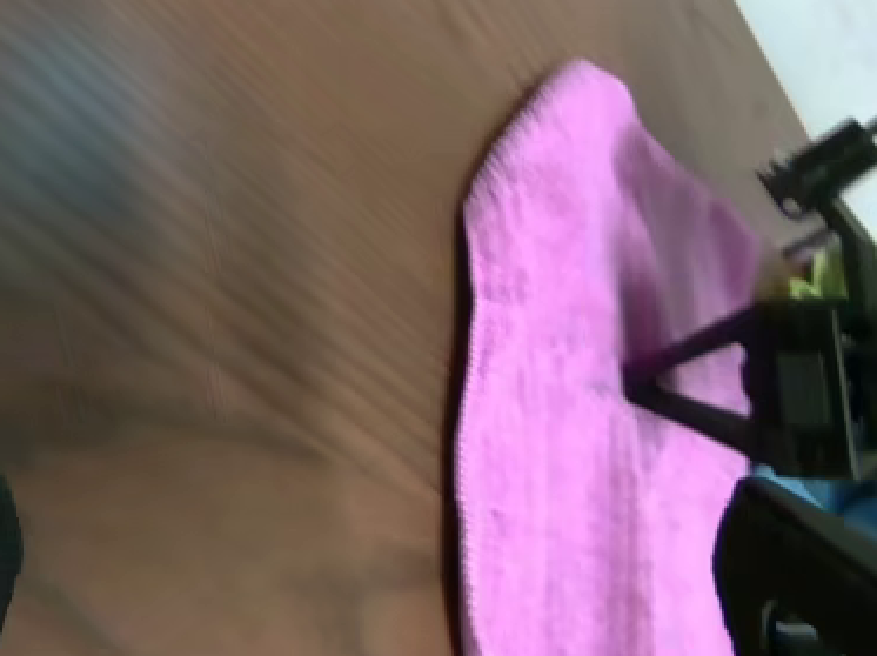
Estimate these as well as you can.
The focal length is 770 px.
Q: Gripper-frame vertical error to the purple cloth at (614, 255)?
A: Down by 10.1 cm.
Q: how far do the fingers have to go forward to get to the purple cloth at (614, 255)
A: 27.1 cm.
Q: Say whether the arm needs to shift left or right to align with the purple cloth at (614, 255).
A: Right.
